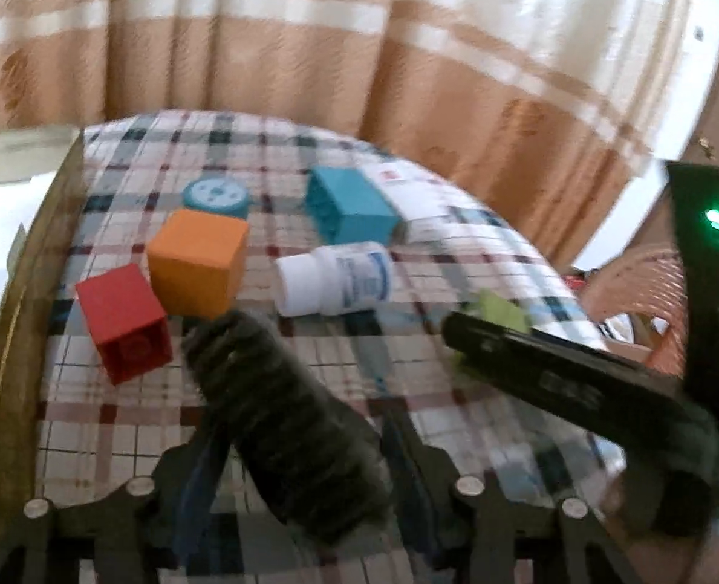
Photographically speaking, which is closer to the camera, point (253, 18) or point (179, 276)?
point (179, 276)

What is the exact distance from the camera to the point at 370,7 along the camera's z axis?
0.309 metres

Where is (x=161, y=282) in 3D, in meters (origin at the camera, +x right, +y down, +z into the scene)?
(-0.089, -0.006, 0.150)

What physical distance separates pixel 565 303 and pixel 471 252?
0.090 meters

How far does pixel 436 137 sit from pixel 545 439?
0.512 metres

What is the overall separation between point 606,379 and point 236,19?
0.430 meters

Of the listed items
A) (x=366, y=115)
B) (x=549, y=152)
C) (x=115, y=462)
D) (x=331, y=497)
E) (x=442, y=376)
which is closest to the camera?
(x=331, y=497)

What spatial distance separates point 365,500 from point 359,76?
1.342 feet

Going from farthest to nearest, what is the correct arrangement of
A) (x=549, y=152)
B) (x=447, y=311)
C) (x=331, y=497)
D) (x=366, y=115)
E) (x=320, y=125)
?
(x=549, y=152), (x=366, y=115), (x=320, y=125), (x=447, y=311), (x=331, y=497)

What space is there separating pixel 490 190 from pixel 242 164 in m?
0.543

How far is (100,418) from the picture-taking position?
0.116m

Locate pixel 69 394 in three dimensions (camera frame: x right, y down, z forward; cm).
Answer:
(-12.2, 4.2, 11.6)

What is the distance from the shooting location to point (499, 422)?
17.4cm

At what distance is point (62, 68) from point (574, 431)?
2.031 feet

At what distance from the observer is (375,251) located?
18.5 centimetres

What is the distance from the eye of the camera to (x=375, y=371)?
17.8cm

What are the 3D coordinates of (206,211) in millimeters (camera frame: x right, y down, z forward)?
(-76, -42, 172)

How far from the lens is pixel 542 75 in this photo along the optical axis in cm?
52.0

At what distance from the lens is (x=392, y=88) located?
1.421 feet

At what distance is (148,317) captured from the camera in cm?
12.4

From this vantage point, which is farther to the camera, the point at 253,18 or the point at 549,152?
the point at 549,152

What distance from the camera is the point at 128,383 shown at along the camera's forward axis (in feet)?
0.431

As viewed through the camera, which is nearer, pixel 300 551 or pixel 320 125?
pixel 300 551
